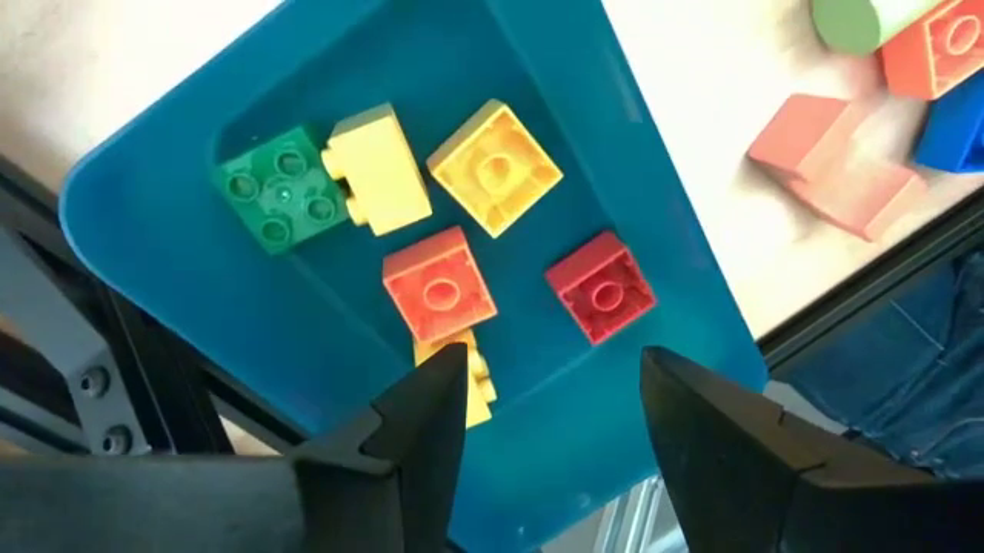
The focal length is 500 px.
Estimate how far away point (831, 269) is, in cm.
24.9
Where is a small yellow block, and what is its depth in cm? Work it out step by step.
Pixel: (489, 163)
Edges: (459, 201), (529, 135)
Size in pixels = sqrt((529 - 459)^2 + (201 - 135)^2) = 96 px
Physical size ≈ 3.1 cm
Depth = focal length * physical size / size in pixels = 500 * 3.1 / 96 = 16.1 cm
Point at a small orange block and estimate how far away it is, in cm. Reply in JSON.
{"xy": [934, 52], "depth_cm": 18.2}
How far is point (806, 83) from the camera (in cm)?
19.9
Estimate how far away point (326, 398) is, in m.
0.166
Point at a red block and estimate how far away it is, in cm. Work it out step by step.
Pixel: (600, 284)
Edges: (577, 251), (627, 323)
Size in pixels = sqrt((627 - 577)^2 + (323 - 251)^2) = 88 px
Physical size ≈ 3.5 cm
Depth = focal length * physical size / size in pixels = 500 * 3.5 / 88 = 19.9 cm
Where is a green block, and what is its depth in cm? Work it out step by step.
Pixel: (279, 189)
Edges: (258, 147), (305, 238)
Size in pixels = sqrt((305 - 258)^2 + (238 - 147)^2) = 102 px
Physical size ≈ 3.0 cm
Depth = focal length * physical size / size in pixels = 500 * 3.0 / 102 = 14.7 cm
